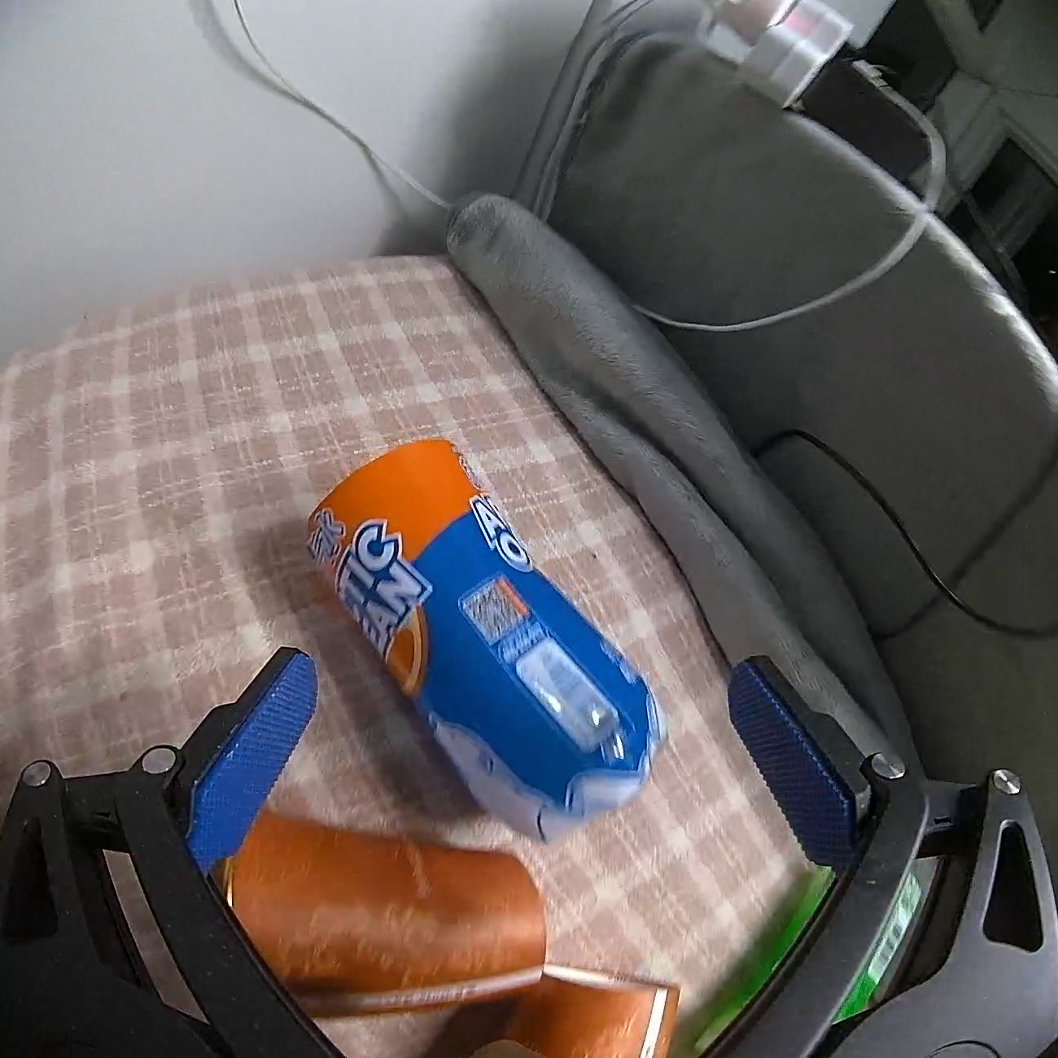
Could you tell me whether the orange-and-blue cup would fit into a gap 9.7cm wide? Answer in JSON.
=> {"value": true}
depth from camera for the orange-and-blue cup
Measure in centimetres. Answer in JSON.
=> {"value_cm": 12.3}
